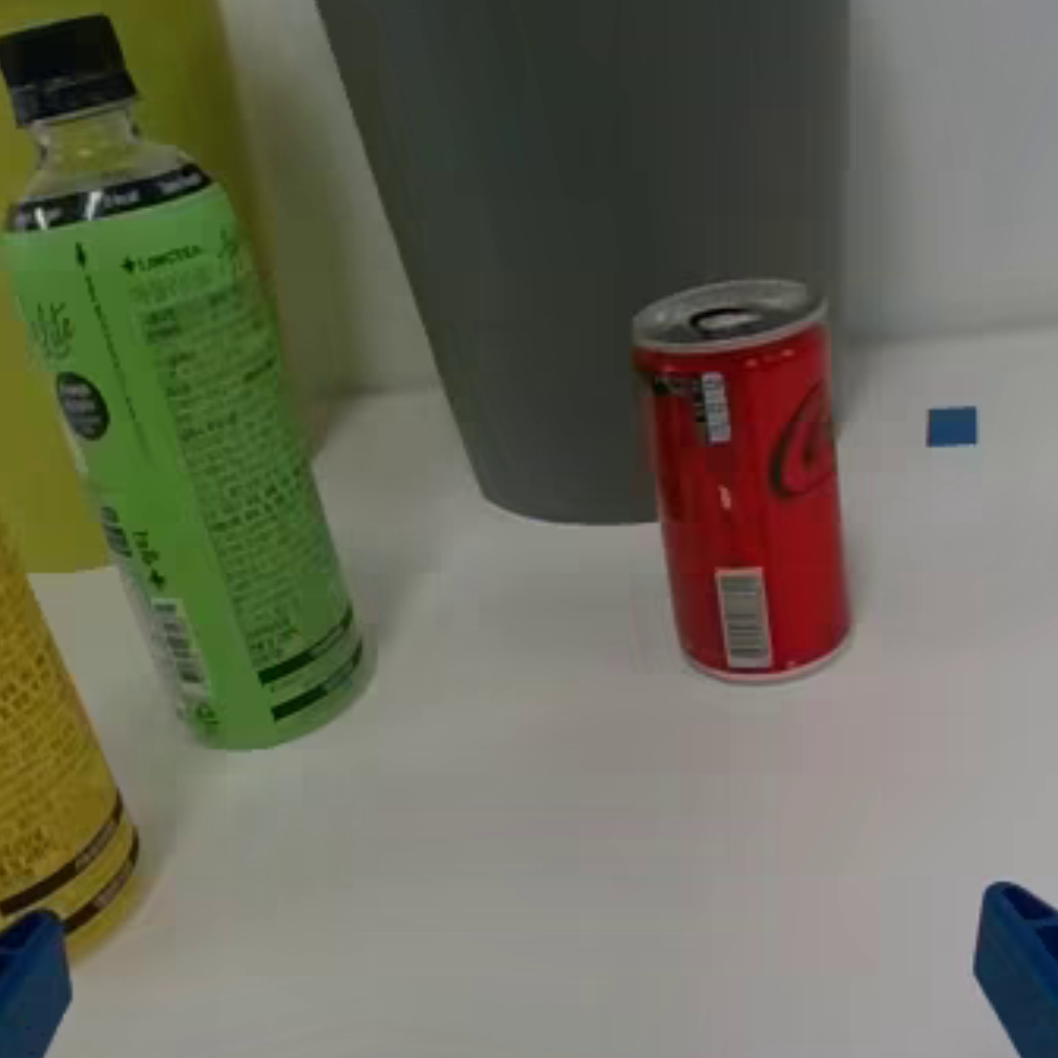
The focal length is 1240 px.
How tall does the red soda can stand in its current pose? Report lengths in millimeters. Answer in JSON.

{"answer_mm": 104}

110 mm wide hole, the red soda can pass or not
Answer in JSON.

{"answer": true}

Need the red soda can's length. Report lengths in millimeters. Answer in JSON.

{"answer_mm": 112}

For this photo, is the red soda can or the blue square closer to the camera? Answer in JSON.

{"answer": "red soda can"}

